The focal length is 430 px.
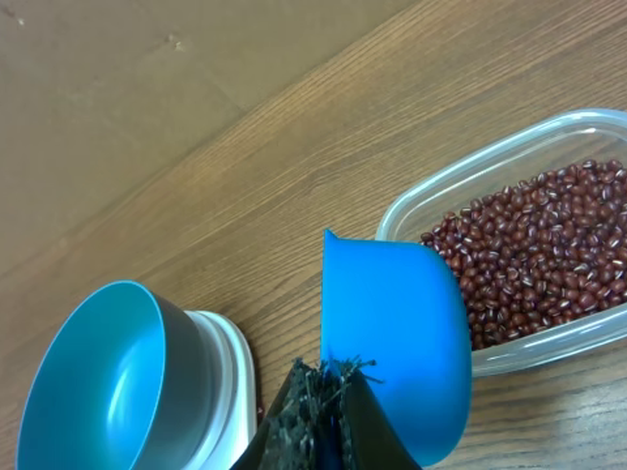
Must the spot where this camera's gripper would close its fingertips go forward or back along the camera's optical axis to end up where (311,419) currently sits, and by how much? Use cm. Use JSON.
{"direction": "back", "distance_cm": 2.7}

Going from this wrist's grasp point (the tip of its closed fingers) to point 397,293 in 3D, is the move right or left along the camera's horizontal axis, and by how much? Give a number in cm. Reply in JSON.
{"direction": "right", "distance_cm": 1.9}

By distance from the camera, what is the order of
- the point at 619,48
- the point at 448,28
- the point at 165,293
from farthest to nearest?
1. the point at 165,293
2. the point at 448,28
3. the point at 619,48

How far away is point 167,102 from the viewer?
0.518 metres

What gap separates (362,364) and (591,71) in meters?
0.309

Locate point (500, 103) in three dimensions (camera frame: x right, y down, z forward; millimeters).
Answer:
(151, -106, 331)

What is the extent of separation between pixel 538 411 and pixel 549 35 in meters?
0.288

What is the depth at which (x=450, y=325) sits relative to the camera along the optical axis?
11.5cm

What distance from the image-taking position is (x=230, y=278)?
16.93 inches

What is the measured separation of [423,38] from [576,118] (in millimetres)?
239

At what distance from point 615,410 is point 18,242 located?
2.640ft

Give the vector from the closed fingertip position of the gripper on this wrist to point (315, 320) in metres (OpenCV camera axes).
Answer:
(-0.003, 0.036, 0.255)

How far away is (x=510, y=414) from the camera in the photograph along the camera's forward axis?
242mm

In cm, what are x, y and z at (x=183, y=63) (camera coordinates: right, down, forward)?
(-14.4, -19.2, 47.9)

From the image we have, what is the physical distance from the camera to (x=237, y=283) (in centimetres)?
42.1

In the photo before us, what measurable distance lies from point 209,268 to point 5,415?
36.7 cm

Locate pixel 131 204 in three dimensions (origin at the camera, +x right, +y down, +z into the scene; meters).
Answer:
(-0.257, -0.044, 0.614)

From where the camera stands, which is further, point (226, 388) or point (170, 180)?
point (170, 180)

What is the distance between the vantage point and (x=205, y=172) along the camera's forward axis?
53.6 cm

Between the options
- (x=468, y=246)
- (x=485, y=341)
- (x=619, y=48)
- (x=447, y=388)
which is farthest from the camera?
(x=619, y=48)

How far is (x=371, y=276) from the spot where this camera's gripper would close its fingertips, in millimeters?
37

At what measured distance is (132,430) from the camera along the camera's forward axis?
36.3cm

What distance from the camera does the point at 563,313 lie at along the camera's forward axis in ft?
0.663

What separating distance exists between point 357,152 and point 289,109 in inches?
5.22

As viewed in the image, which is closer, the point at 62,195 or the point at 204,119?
the point at 204,119

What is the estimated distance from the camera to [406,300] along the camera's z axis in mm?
117

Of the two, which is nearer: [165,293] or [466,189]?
[466,189]
